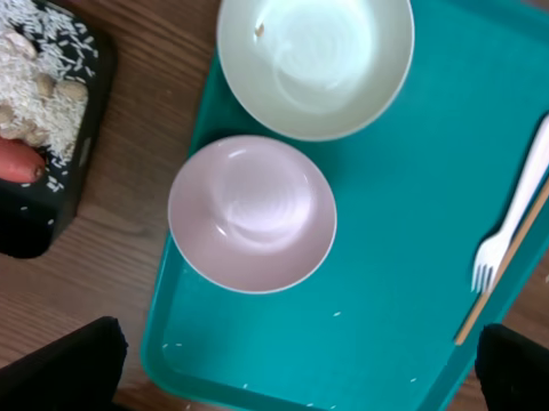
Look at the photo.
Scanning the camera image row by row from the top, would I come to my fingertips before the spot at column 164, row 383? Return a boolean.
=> true
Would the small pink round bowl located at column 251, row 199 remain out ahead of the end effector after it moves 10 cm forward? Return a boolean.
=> true
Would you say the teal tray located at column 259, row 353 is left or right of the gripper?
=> left
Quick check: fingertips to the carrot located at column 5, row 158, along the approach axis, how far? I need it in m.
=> roughly 0.186 m
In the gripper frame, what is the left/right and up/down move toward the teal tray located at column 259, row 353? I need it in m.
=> 0.041 m left / 0.214 m down
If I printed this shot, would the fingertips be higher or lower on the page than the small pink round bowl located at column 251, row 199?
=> lower
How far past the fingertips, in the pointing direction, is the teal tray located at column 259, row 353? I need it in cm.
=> roughly 18.9 cm
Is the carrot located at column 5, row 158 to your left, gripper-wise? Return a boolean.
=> true
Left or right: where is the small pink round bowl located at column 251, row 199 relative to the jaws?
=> left
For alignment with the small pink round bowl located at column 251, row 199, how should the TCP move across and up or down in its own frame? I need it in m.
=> 0.041 m left / 0.057 m down
